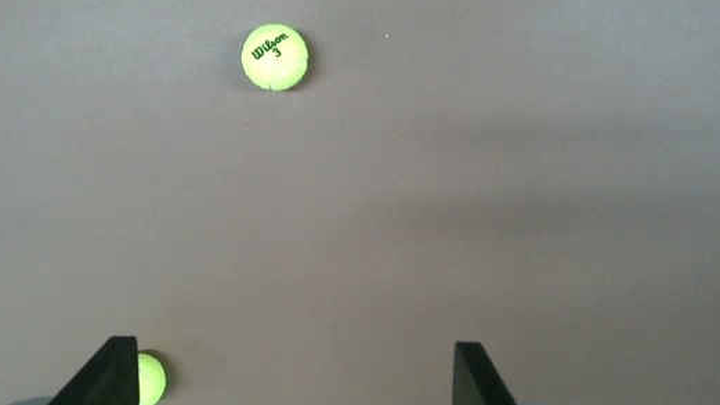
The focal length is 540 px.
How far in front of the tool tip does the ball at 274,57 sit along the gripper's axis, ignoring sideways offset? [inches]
Approx. 15.2 in
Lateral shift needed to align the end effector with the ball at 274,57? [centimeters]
4.7 cm left
